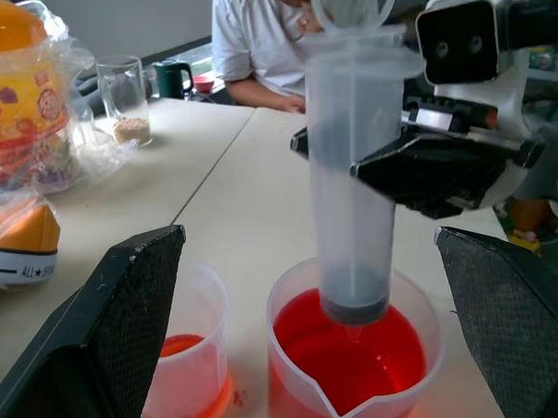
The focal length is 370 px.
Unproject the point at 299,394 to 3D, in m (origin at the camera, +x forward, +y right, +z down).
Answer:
(0.173, 0.010, 0.089)

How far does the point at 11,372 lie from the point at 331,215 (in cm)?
13.2

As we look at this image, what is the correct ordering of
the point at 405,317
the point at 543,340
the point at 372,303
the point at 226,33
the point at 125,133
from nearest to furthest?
the point at 543,340 → the point at 372,303 → the point at 405,317 → the point at 125,133 → the point at 226,33

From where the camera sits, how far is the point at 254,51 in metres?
1.03

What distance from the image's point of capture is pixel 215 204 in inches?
17.85

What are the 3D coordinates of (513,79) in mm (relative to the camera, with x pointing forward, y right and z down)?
(186, 119, -66)

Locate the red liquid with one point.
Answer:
(350, 352)

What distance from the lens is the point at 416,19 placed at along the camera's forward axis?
19.2cm

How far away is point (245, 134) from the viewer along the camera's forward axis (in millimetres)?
632

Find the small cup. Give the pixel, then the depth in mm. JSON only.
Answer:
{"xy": [189, 358], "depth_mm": 199}

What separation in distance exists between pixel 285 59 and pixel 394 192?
0.97 meters

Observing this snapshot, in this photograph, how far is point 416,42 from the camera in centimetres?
20.1

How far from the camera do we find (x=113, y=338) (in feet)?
0.20

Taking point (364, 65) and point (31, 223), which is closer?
point (364, 65)

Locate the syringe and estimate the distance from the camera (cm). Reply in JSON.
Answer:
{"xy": [352, 182], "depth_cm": 15.4}

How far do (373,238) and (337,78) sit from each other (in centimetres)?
7.3

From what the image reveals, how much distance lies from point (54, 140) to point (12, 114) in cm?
5.5

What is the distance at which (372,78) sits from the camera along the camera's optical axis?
5.52 inches

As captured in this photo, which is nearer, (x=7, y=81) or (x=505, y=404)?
(x=505, y=404)

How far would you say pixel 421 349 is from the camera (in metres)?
0.21
